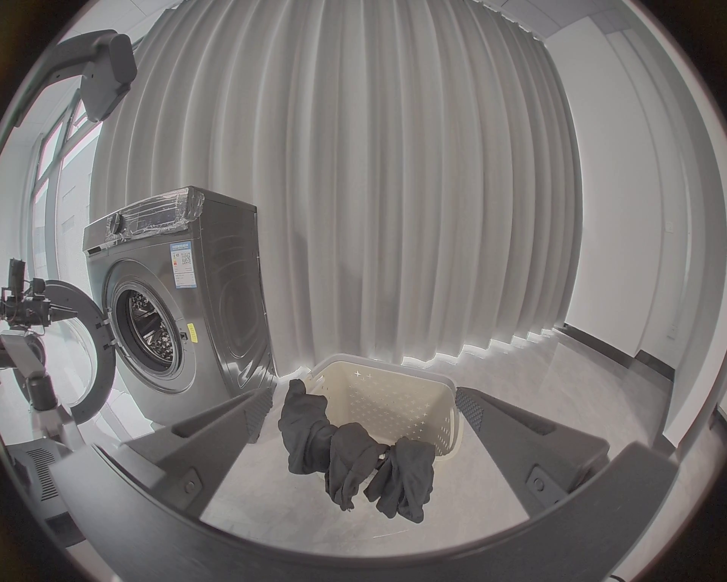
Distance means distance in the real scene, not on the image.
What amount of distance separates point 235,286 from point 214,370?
262 millimetres

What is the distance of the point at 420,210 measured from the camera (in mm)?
853

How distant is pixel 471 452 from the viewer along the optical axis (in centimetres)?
51.8

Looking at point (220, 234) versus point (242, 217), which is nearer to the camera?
point (220, 234)

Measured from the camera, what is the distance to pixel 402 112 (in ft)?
2.219

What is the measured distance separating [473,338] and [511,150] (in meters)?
1.144

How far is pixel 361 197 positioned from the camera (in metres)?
0.772

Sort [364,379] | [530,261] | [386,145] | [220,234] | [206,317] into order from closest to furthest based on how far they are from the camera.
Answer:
[206,317] < [220,234] < [364,379] < [386,145] < [530,261]

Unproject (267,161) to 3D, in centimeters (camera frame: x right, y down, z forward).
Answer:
(-39.7, -53.3, 67.4)

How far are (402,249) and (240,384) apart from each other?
0.800 m

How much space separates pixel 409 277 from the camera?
88.7 cm

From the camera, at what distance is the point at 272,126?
638 millimetres

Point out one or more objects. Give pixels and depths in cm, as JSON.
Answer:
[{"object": "basket", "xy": [394, 402], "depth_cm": 55.1}]

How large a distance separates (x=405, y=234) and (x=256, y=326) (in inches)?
28.46

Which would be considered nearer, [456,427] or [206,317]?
[456,427]

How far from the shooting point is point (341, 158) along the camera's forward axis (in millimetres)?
763

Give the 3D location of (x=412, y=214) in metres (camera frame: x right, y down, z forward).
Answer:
(0.213, -0.331, 0.817)

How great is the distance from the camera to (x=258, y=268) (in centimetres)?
75.7
